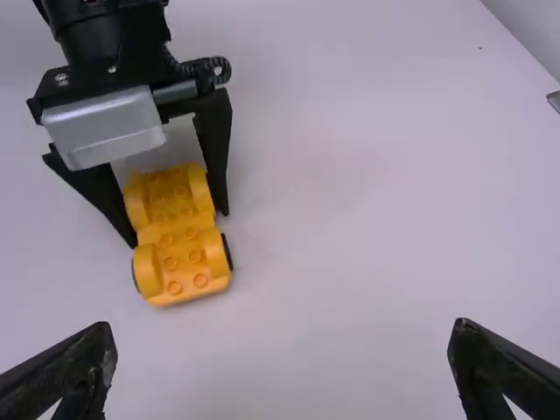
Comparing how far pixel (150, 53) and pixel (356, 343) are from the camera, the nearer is pixel (150, 53).
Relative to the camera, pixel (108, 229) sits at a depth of 24.4 centimetres.
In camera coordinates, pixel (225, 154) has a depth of 22.0 centimetres.
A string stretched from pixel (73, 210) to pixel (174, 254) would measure 9.3 centimetres.
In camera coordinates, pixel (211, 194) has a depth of 23.7 centimetres.
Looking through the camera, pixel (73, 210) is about 24.8 centimetres away.
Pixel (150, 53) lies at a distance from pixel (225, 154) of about 7.3 centimetres.
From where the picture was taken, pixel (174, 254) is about 21.7 centimetres away.
